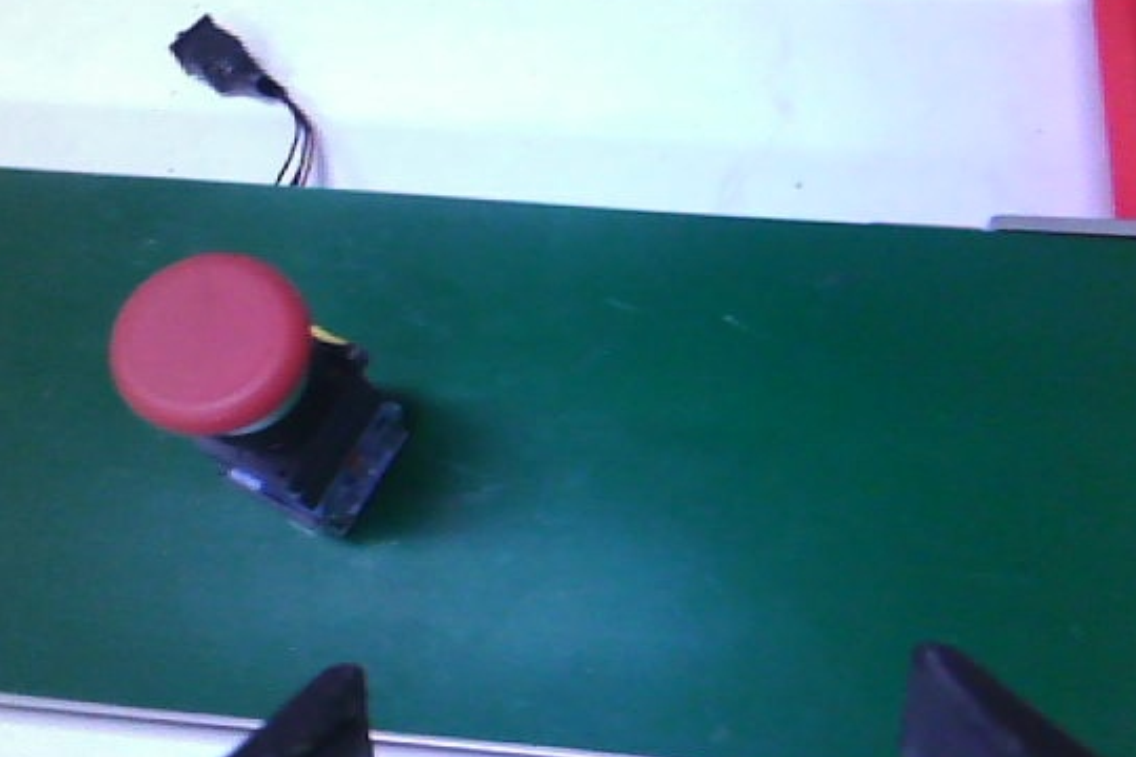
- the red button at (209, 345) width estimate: 3.6 centimeters
